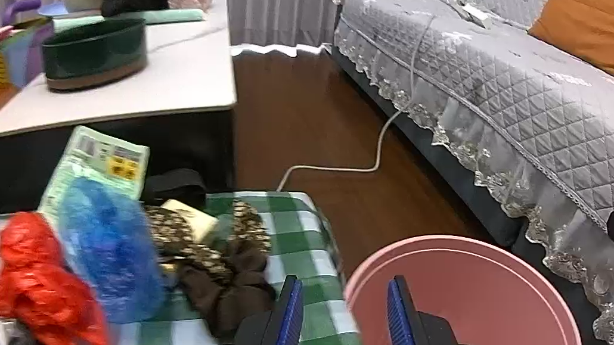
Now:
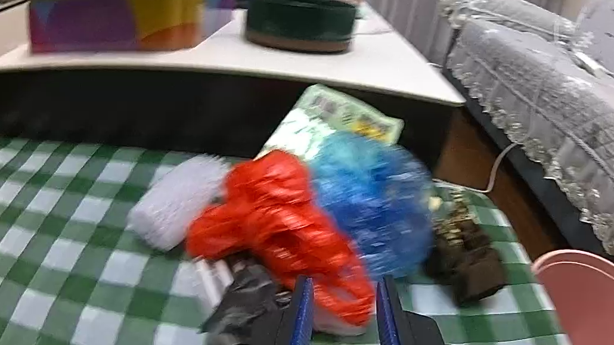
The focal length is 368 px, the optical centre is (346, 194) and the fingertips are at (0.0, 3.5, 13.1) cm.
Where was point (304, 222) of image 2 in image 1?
[33, 283]
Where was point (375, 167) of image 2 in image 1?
[104, 211]
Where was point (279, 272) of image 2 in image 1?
[32, 328]
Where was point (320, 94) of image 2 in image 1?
[82, 136]
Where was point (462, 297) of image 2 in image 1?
[217, 332]
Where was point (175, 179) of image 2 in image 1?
out of view
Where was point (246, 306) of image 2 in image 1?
out of view
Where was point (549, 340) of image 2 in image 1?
out of view
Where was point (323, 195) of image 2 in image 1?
[74, 245]
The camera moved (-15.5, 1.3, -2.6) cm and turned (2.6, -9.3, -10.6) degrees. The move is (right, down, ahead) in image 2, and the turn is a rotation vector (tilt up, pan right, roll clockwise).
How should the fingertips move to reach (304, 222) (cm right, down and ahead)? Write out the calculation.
Same point in image 1: (33, 283)
Lens distortion: too large to triangulate
Depth ≈ 22.1 cm
Right of the camera = (x − centre x) × depth / focal length = (304 − 346) × 22.1 / 368 = -2.5 cm
Down from the camera = (y − centre y) × depth / focal length = (222 − 194) × 22.1 / 368 = 1.7 cm
From the fingertips = (right, down, depth) − fingertips = (-2.5, 1.7, 22.1) − (0.0, 3.5, 13.1) = (-2.5, -1.8, 9.0) cm
Between the fingers? no
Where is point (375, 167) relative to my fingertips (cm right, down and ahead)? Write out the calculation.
Same point in image 1: (104, 211)
Lens distortion: too large to triangulate
Depth ≈ 26.8 cm
Right of the camera = (x − centre x) × depth / focal length = (375 − 346) × 26.8 / 368 = 2.1 cm
Down from the camera = (y − centre y) × depth / focal length = (167 − 194) × 26.8 / 368 = -2.0 cm
From the fingertips = (right, down, depth) − fingertips = (2.1, -2.0, 26.8) − (0.0, 3.5, 13.1) = (2.1, -5.5, 13.7) cm
Between the fingers? no
